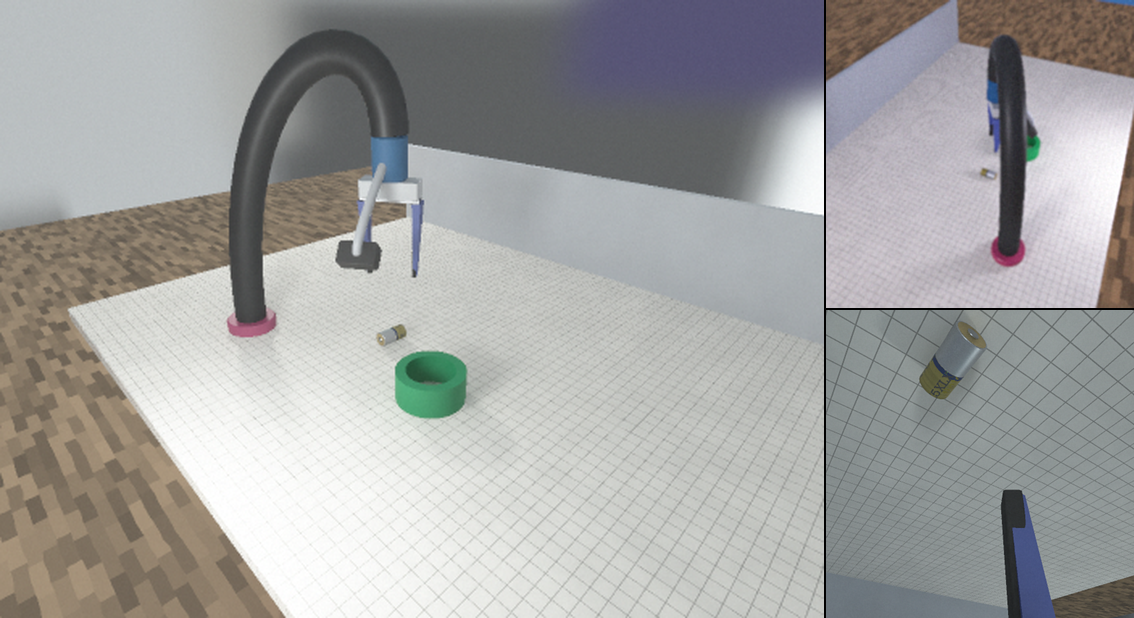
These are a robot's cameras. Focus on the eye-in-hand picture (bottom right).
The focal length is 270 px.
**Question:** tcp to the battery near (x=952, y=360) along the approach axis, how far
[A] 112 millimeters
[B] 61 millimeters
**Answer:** [A]

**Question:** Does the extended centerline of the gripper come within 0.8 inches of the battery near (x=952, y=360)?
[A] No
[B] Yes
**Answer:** [B]

